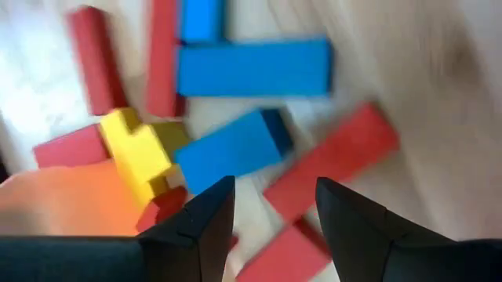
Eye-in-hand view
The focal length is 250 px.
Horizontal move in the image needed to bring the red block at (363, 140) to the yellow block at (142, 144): left.
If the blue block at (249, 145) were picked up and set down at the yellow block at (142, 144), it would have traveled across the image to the left.
